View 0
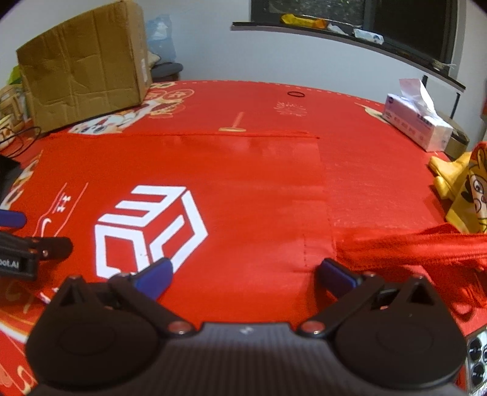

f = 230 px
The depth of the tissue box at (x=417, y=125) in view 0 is 30.8 centimetres.
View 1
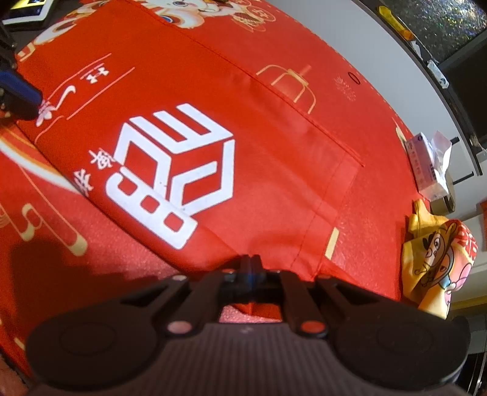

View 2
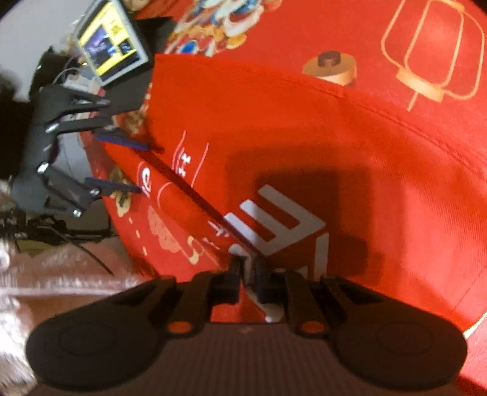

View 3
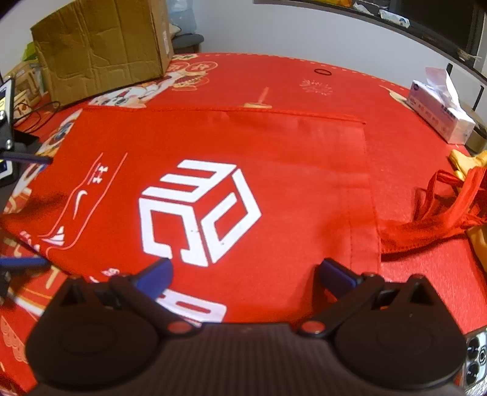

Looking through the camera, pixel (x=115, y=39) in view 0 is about 28.1 centimetres away.
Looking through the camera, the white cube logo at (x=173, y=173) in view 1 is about 13.7 centimetres away.
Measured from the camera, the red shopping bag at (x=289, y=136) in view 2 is 14.6 centimetres away.
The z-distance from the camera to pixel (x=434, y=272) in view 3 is 14.7 centimetres.
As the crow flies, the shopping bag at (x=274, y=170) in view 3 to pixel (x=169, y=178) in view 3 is 10.0 centimetres.
